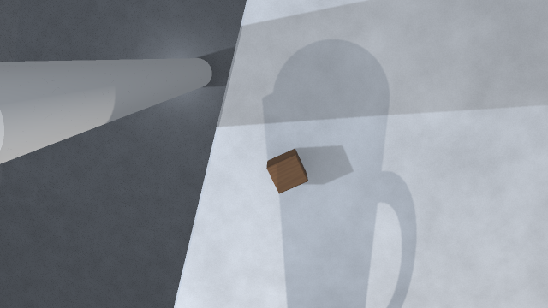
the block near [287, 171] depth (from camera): 12.2 in.
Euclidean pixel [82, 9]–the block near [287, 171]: 46.1 in.
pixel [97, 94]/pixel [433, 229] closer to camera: Pixel [433, 229].
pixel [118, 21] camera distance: 48.0 in.
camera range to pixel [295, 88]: 12.6 in.
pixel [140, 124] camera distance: 50.9 in.
